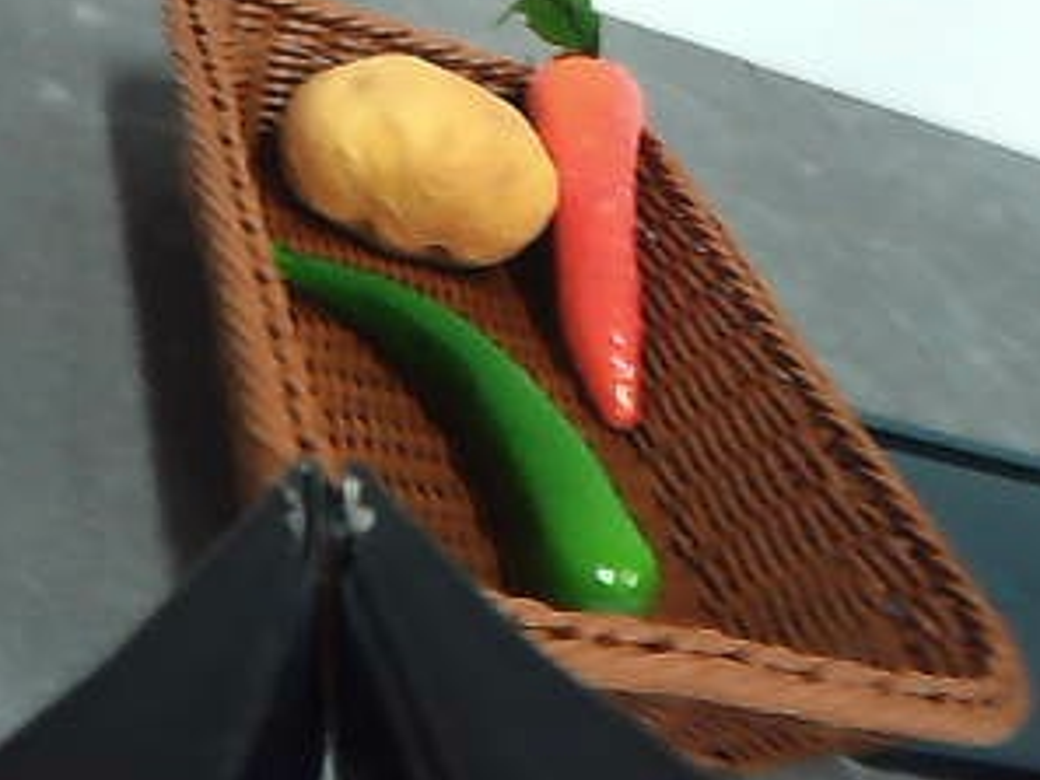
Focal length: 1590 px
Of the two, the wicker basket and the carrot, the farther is the carrot.
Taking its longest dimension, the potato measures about 9.1 centimetres.
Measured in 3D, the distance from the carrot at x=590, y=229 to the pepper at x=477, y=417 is 10.7 centimetres.
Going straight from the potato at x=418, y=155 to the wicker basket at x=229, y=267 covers 12.2 centimetres.
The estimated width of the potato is 6.2 centimetres.
